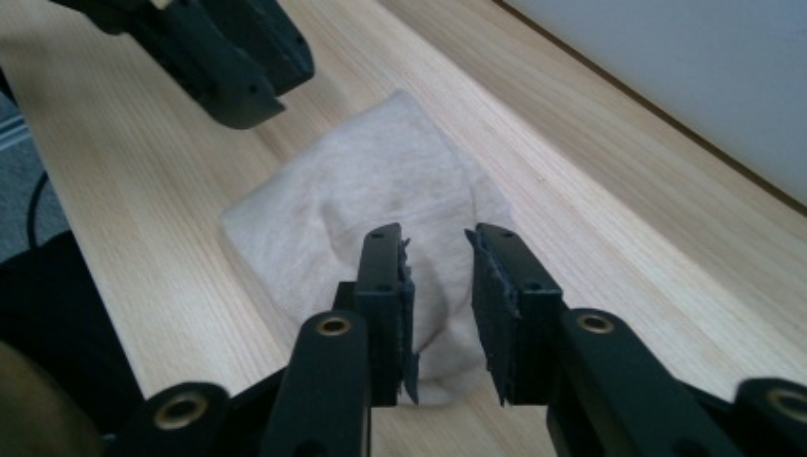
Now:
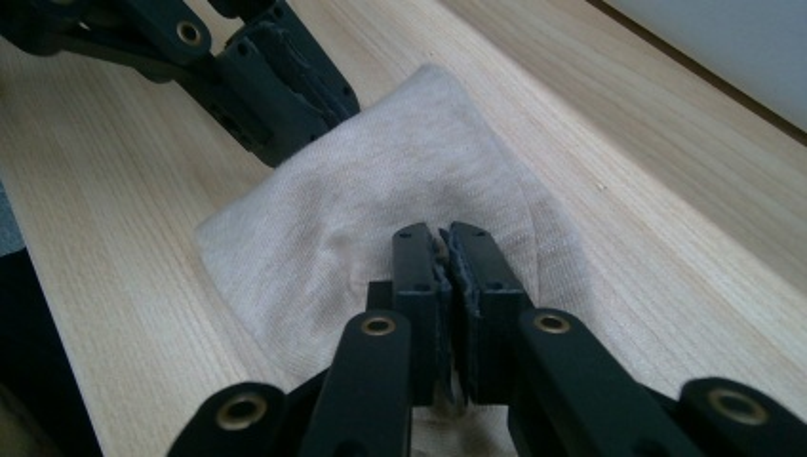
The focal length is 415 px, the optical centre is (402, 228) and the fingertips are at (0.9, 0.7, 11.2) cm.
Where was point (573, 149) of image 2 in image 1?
[519, 149]
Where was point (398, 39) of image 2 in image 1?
[379, 60]
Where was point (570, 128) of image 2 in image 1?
[517, 133]
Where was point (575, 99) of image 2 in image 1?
[523, 110]
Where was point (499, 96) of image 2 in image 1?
[462, 108]
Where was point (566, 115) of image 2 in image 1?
[514, 122]
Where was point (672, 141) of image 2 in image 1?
[599, 143]
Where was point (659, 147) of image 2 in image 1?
[588, 148]
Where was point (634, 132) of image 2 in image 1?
[569, 136]
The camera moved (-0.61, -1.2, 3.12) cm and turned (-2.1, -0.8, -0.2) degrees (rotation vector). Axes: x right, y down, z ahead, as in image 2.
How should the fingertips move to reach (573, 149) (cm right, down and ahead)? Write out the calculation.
Same point in image 1: (519, 149)
Lens distortion: small
Corrected for the turn = (519, 149) rotated by (2.1, 0.8, 0.2) degrees = (527, 133)
Disparity in x = 527 - 573 = -46 px
Pixels from centre = 527 - 402 = 125 px
Depth = (focal length · move right - pixels from centre · move ahead) / disparity = (415 · (-0.61) - 125 · 3.12) / (-46) = (-253.15 - 390) / (-46) = -643.15 / (-46) = 14.0 cm
Right of the camera = (x - centre x) · depth / focal length = (573 - 402) · 14.0 / 415 = 5.8 cm
Down from the camera = (y - centre y) · depth / focal length = (149 - 228) · 14.0 / 415 = -2.7 cm
From the fingertips = (right, down, depth) - fingertips = (5.8, -2.7, 14.0) - (0.9, 0.7, 11.2) = (4.9, -3.4, 2.8) cm
Would the fingertips close on that exact spot? no
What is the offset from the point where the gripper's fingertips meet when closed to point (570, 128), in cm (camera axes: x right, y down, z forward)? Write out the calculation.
Same point in image 1: (517, 133)
Lens distortion: small
Corrected for the turn = (517, 133) rotated by (2.1, 0.8, 0.2) degrees = (525, 117)
Disparity in x = 525 - 570 = -45 px
Pixels from centre = 525 - 402 = 123 px
Depth = (focal length · move right - pixels from centre · move ahead) / disparity = (415 · (-0.61) - 123 · 3.12) / (-45) = (-253.15 - 383.76) / (-45) = -636.91 / (-45) = 14.2 cm
Right of the camera = (x - centre x) · depth / focal length = (570 - 402) · 14.2 / 415 = 5.7 cm
Down from the camera = (y - centre y) · depth / focal length = (128 - 228) · 14.2 / 415 = -3.4 cm
From the fingertips = (right, down, depth) - fingertips = (5.7, -3.4, 14.2) - (0.9, 0.7, 11.2) = (4.8, -4.1, 3.0) cm
Would the fingertips close on that exact spot? no
